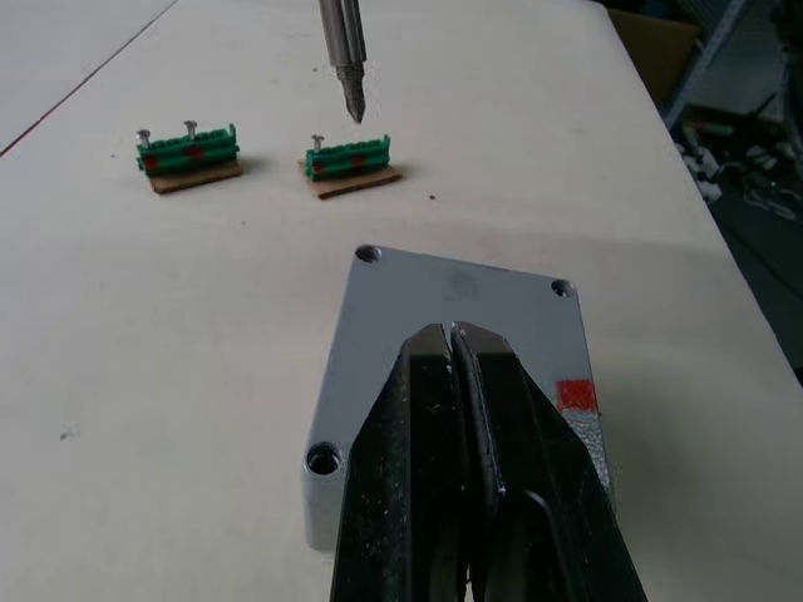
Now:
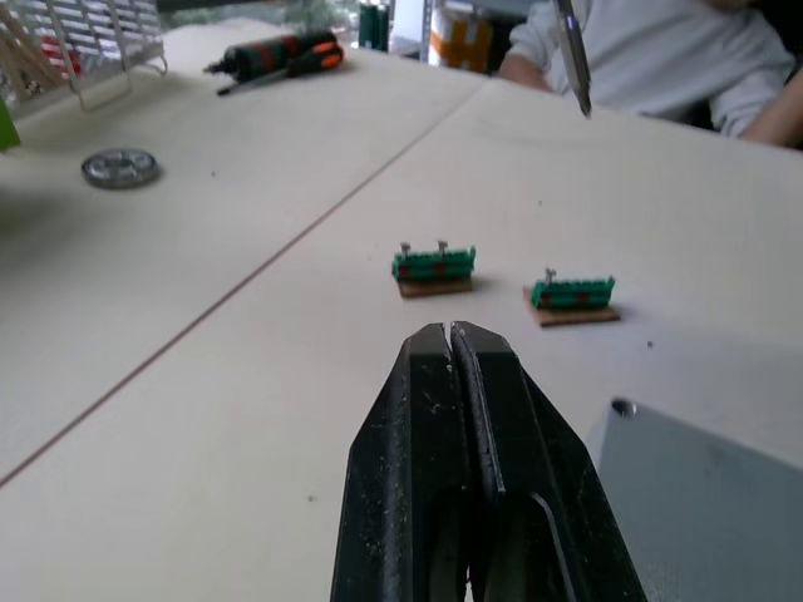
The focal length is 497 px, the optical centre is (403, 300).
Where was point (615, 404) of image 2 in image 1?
[359, 252]
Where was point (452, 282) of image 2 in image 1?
[215, 169]
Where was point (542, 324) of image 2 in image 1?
[321, 196]
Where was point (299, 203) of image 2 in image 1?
[7, 103]
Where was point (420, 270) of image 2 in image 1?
[172, 158]
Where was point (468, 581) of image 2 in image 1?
on the gripper
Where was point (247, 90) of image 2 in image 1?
out of view
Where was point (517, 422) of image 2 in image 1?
on the gripper
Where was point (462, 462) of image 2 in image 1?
on the gripper
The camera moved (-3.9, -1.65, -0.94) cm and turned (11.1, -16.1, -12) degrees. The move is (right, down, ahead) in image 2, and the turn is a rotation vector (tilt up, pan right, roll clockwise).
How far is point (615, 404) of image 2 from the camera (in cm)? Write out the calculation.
In image 1: (359, 252)
Lens distortion: small
Corrected for the turn = (359, 252) rotated by (-11.1, 16.1, 12) degrees = (500, 355)
Disparity in x = 500 − 615 = -115 px
Pixels from centre = 500 − 403 = 97 px
Depth = (focal length × move right − pixels from centre × move ahead) / disparity = (497 × (-3.9) − 97 × (-0.94)) / (-115) = (-1938.3 − (-91.18)) / (-115) = -1847.12 / (-115) = 16.1 cm
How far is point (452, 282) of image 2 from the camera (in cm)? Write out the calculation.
In image 1: (215, 169)
Lens distortion: small
Corrected for the turn = (215, 169) rotated by (-11.1, 16.1, 12) degrees = (384, 254)
Disparity in x = 384 − 452 = -68 px
Pixels from centre = 384 − 403 = -19 px
Depth = (focal length × move right − pixels from centre × move ahead) / disparity = (497 × (-3.9) − (-19) × (-0.94)) / (-68) = (-1938.3 − 17.86) / (-68) = -1956.16 / (-68) = 28.8 cm
